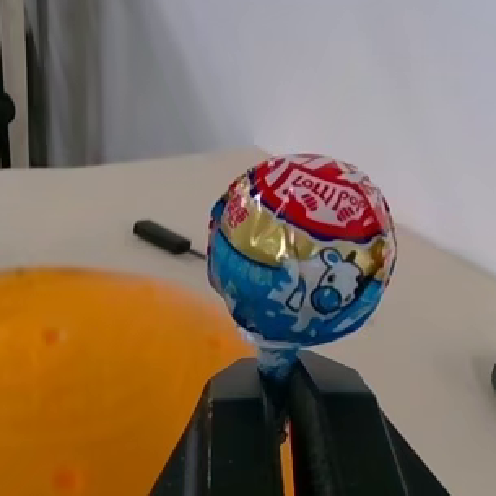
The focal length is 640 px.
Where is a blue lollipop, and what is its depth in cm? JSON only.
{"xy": [301, 246], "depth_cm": 7.9}
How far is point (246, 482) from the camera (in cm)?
6.7
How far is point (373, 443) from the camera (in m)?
0.074
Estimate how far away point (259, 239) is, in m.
0.081
